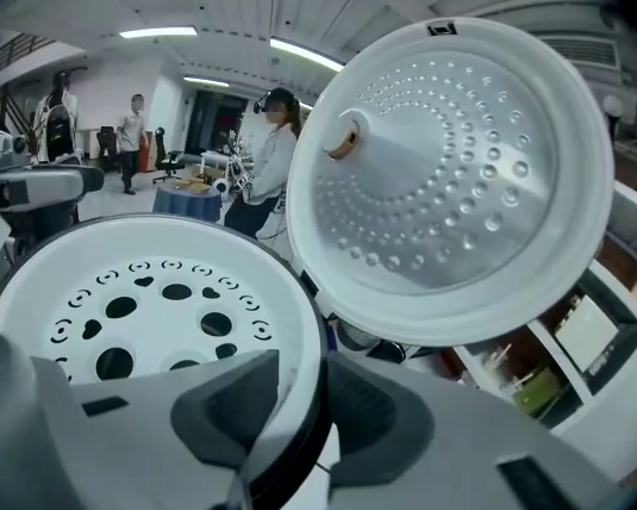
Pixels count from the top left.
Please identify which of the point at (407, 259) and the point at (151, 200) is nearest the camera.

point at (407, 259)

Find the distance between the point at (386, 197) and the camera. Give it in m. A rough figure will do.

0.13

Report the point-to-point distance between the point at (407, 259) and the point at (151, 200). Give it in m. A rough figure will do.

3.37

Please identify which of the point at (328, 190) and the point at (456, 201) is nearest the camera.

point at (456, 201)

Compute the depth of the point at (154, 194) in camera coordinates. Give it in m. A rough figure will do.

2.25

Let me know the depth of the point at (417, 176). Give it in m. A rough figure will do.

0.11

